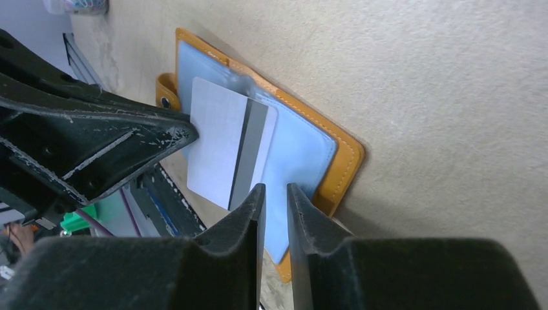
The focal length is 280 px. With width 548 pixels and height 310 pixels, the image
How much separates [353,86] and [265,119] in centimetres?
5.2

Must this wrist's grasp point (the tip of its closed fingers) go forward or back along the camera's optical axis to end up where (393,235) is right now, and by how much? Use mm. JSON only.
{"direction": "back", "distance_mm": 28}

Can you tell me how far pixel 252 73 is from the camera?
6.08 inches

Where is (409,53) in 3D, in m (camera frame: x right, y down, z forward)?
(0.046, -0.037, 0.099)

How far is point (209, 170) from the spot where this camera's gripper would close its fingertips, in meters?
0.058

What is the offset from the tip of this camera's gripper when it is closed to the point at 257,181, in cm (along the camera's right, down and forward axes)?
(-1.1, -0.2, 1.9)

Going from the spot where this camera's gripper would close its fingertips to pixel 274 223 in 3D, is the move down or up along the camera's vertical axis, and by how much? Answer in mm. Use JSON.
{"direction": "down", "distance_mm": 22}

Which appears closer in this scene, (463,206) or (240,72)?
(463,206)

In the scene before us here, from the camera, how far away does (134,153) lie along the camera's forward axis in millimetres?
174

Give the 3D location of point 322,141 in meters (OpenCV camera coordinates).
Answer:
(0.020, -0.009, 0.129)

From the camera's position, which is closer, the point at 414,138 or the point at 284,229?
the point at 414,138

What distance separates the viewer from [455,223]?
101 mm

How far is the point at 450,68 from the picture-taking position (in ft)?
0.297

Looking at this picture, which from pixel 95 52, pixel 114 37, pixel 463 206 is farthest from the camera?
pixel 95 52

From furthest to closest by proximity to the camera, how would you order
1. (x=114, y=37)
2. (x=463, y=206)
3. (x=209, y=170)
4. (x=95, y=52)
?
(x=95, y=52)
(x=114, y=37)
(x=209, y=170)
(x=463, y=206)

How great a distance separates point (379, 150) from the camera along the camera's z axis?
0.384 feet

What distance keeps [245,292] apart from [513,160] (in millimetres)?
87

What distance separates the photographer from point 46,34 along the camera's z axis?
531mm

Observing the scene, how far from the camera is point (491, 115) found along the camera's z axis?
86 millimetres

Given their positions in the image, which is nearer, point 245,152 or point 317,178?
point 317,178

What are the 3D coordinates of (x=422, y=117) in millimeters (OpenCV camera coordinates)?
(52, -15, 101)

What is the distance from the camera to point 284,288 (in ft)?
0.648

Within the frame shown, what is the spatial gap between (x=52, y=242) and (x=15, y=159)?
6.36 inches

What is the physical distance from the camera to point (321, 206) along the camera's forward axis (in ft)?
0.456

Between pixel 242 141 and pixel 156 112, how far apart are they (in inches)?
2.22

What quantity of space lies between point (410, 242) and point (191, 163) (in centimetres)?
17.8

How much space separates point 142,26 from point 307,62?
0.214 metres
